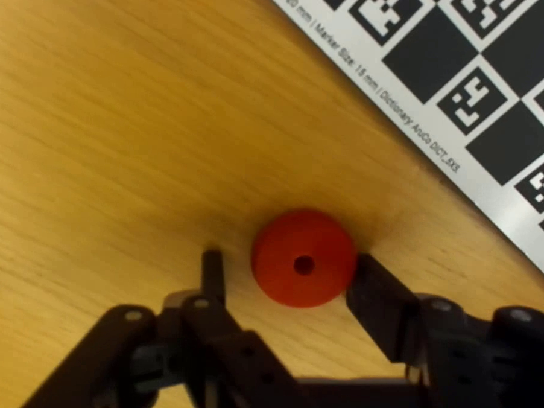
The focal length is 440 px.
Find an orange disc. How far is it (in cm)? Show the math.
Location: (304, 251)
Opposite edges: (262, 289), (344, 230)
Apparent span = √((344 − 262)² + (289 − 230)²) = 101 px
Actual span ≈ 3.5 cm
Distance from the camera = focal length × actual span ÷ apparent span = 440 × 3.5 ÷ 101 = 15.2 cm
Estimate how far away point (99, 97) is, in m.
0.144
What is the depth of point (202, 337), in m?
0.106
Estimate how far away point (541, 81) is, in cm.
13.1
